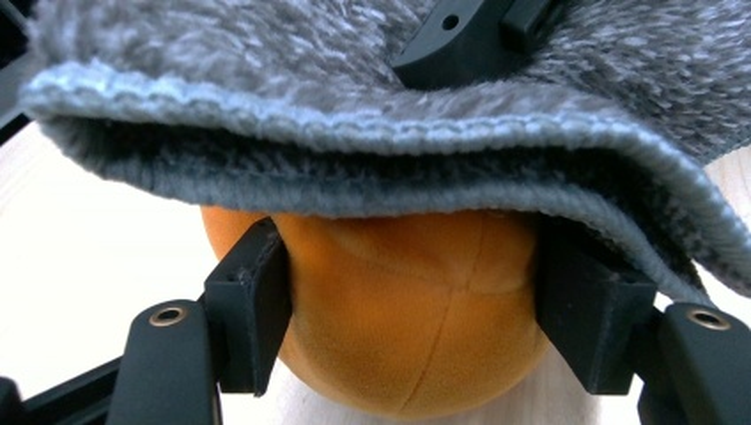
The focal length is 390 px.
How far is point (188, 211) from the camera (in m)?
0.252
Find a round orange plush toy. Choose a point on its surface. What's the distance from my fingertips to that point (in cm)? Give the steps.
Where the fingertips would meet: pixel (408, 238), depth: about 11.4 cm
Round orange plush toy: pixel (411, 310), depth: about 8.0 cm
Ahead = object depth - fingertip depth = 8.0 - 11.4 = -3.4 cm
Right of the fingertips: about -0.2 cm
Down from the fingertips: about 1.3 cm
Total distance = sqrt(ahead^2 + right^2 + down^2) = sqrt((-3.4)^2 + (-0.2)^2 + 1.3^2) = 3.6 cm
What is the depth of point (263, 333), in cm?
7.3
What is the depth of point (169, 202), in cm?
26.2
